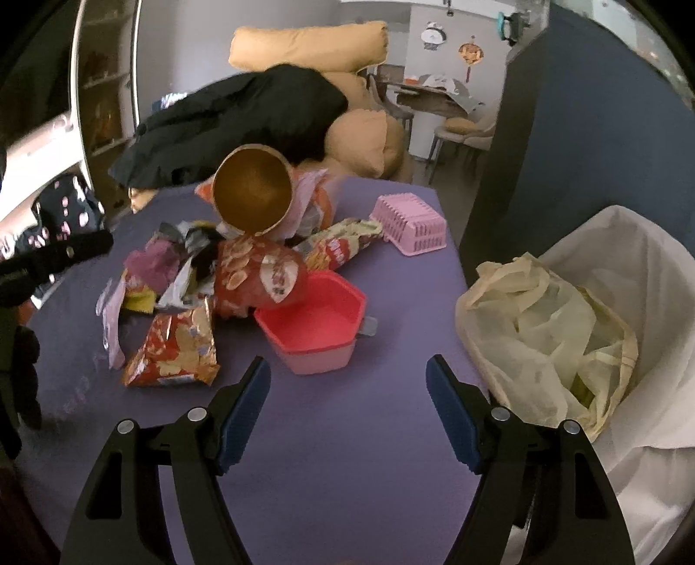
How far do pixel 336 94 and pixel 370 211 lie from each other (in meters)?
0.542

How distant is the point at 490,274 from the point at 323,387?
6.28 inches

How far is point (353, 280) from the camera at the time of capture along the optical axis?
232 mm

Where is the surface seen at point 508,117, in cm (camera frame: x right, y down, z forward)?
(36.1, -39.6, 43.1)

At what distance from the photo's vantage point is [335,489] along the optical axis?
0.111m

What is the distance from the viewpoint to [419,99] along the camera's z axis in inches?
80.63

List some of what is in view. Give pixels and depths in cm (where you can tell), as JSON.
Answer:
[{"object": "cream bag", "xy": [534, 322], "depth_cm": 23.9}, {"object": "dark blue partition", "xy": [587, 131]}, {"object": "pink basket", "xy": [411, 224], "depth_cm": 25.0}, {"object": "cup", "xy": [254, 196], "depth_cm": 20.5}, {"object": "white-lined bin", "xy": [617, 270]}, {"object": "pink tub", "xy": [317, 322], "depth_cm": 18.7}]

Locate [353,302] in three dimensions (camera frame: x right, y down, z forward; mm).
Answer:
(3, 6, 177)

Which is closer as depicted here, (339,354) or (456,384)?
(456,384)

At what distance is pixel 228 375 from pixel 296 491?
86mm

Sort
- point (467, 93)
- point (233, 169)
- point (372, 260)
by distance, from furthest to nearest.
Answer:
point (467, 93)
point (372, 260)
point (233, 169)

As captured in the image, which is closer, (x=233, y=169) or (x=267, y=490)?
(x=267, y=490)

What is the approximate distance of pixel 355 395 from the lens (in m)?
0.154

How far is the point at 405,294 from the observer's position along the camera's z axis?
0.221 m

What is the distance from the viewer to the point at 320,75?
62.5 cm

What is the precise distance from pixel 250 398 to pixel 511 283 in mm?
244

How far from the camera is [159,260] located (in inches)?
7.83

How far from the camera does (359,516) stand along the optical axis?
10.0cm
